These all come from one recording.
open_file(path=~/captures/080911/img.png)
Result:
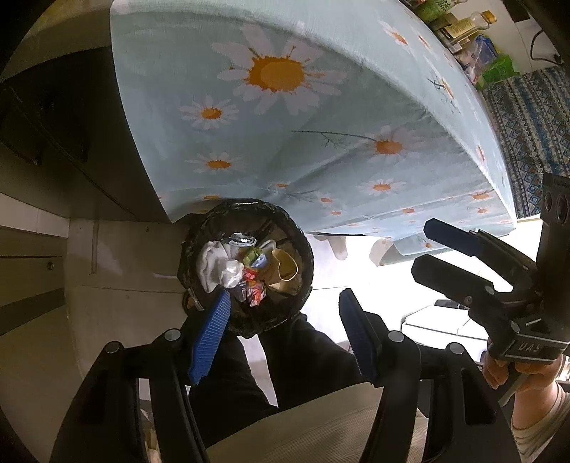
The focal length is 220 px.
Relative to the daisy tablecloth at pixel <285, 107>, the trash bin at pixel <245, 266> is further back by 0.32m.
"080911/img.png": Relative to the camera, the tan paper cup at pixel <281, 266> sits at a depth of 0.44m.
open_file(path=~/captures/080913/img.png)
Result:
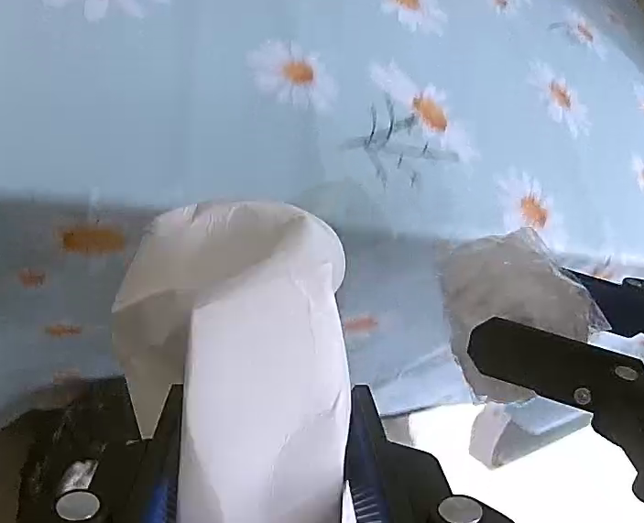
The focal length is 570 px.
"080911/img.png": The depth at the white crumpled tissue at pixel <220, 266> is 0.40m.
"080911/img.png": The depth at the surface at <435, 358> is 0.06m.
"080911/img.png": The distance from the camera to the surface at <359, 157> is 0.17m.
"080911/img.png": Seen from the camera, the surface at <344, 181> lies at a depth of 0.24m.
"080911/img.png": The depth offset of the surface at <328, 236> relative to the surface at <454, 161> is 0.98m.
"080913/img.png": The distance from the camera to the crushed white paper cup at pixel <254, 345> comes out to 0.10m.
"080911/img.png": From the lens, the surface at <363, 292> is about 1.21m away.
